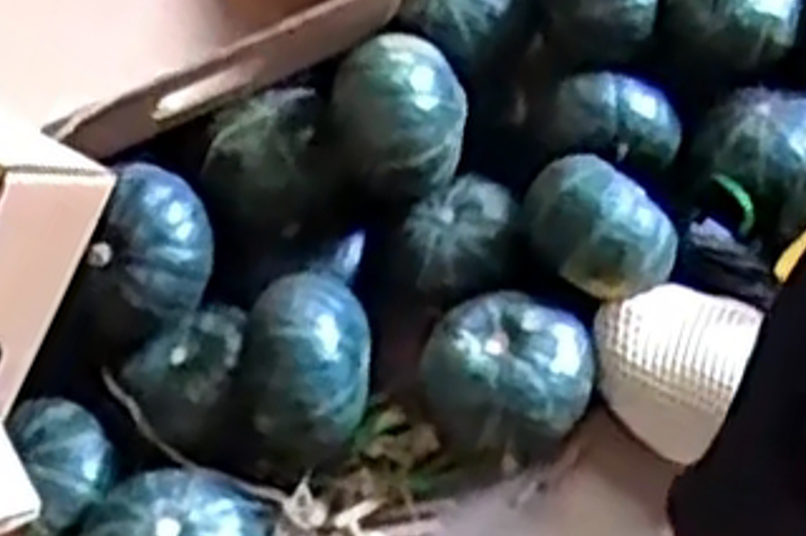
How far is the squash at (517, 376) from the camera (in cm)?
87.6
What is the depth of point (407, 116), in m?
0.873
